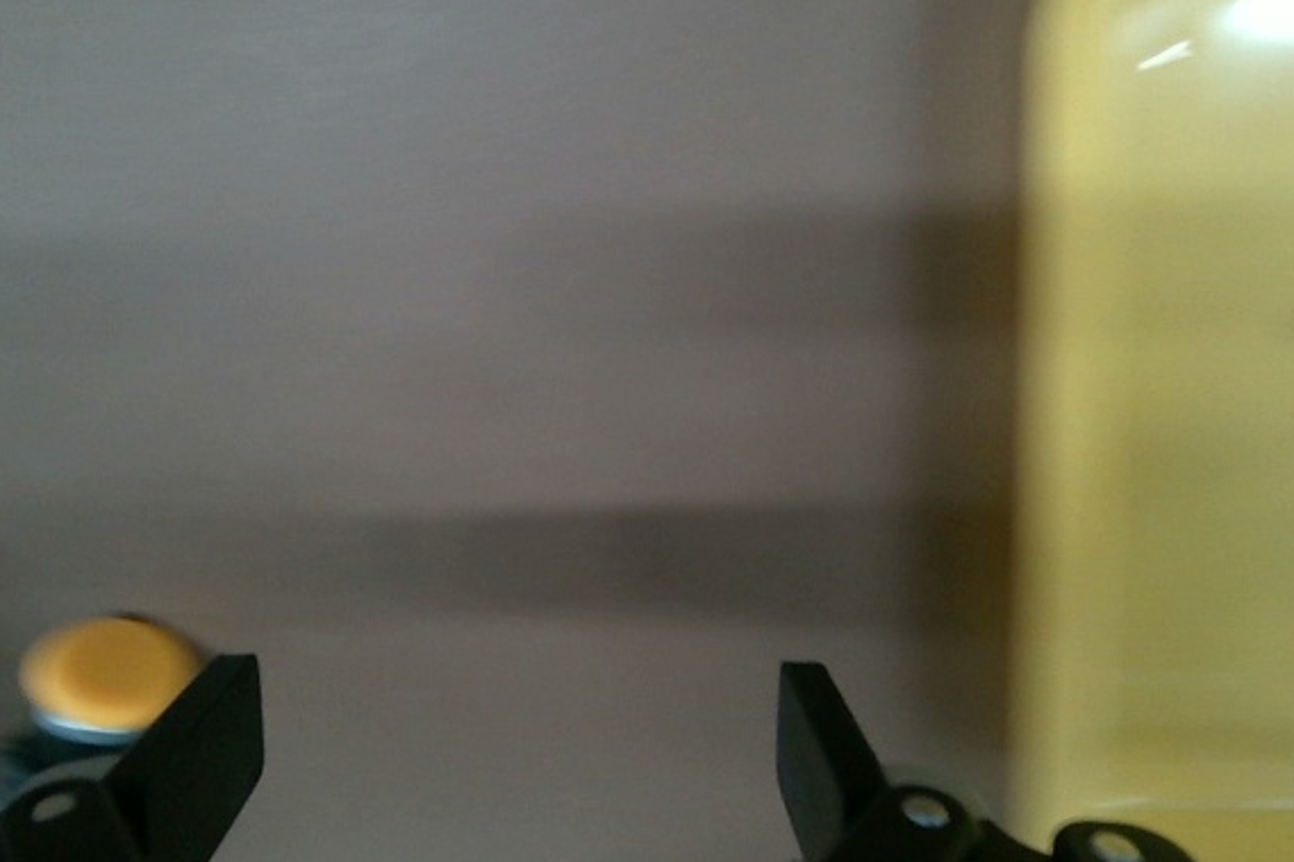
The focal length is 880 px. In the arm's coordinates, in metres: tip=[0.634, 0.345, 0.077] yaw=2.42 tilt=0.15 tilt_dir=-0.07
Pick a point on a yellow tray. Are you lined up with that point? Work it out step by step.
Yellow tray: at (1163, 408)
Where the gripper would land: (578, 517)
Gap right in the image ≈ 0.147 m
Gap up in the image ≈ 0.034 m
Image right, in the arm's axes = (cos(yaw), sin(yaw)) = (cos(2.42), sin(2.42)) = (-0.751, 0.661)
Image up, in the arm's axes = (-sin(yaw), cos(yaw)) = (-0.661, -0.751)
Move = gap right × image right + gap up × image up = 0.147 × (-0.751, 0.661) + 0.034 × (-0.661, -0.751) = (-0.133, 0.072) m
New position = tip + move = (0.634, 0.345) + (-0.133, 0.072) = (0.501, 0.417) m
Distance to move = √((-0.133)² + 0.072²) = 0.151 m
Lined up (within 0.02 m)? 0.151 ≥ 0.02, so no
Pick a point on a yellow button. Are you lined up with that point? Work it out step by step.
Yellow button: at (96, 676)
Where the gripper would land: (578, 517)
Gap right in the image ≈ -0.129 m
Gap up in the image ≈ -0.041 m
Image right, in the arm's axes = (cos(yaw), sin(yaw)) = (cos(2.42), sin(2.42)) = (-0.751, 0.661)
Image up, in the arm's axes = (-sin(yaw), cos(yaw)) = (-0.661, -0.751)
Move = gap right × image right + gap up × image up = -0.129 × (-0.751, 0.661) + (-0.041) × (-0.661, -0.751) = (0.124, -0.054) m
New position = tip + move = (0.634, 0.345) + (0.124, -0.054) = (0.758, 0.291) m
Distance to move = √(0.124² + (-0.054)²) = 0.135 m
Lined up (within 0.02 m)? 0.135 ≥ 0.02, so no
